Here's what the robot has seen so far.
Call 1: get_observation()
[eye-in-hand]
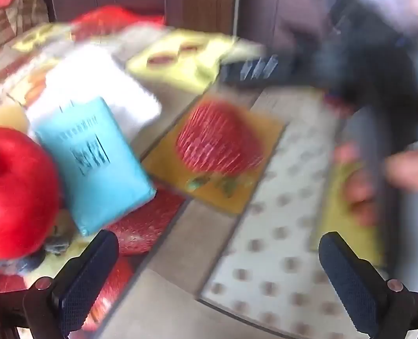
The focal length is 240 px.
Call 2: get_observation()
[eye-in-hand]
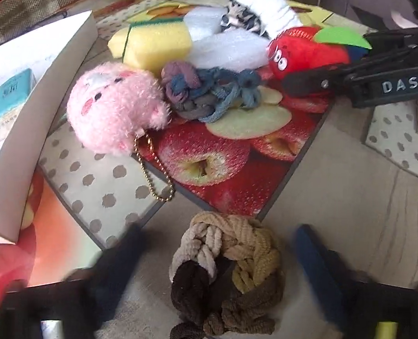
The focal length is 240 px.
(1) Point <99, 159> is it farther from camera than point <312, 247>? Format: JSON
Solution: {"answer": true}
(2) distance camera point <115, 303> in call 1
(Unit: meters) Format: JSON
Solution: {"answer_m": 0.111}
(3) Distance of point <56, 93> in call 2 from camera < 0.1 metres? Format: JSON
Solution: {"answer": false}
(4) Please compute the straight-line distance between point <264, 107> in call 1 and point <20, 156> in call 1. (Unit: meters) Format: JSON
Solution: {"answer_m": 0.196}
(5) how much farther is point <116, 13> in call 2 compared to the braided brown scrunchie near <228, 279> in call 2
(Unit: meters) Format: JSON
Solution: {"answer_m": 0.228}
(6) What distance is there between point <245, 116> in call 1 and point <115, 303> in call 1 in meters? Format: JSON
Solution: {"answer_m": 0.175}
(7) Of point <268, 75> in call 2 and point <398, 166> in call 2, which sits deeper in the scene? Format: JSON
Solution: {"answer": "point <268, 75> in call 2"}
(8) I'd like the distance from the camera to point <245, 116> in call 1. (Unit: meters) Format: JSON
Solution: {"answer_m": 0.207}
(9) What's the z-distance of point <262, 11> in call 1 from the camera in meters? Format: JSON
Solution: {"answer_m": 0.444}
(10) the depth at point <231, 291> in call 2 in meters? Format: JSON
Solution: {"answer_m": 0.101}
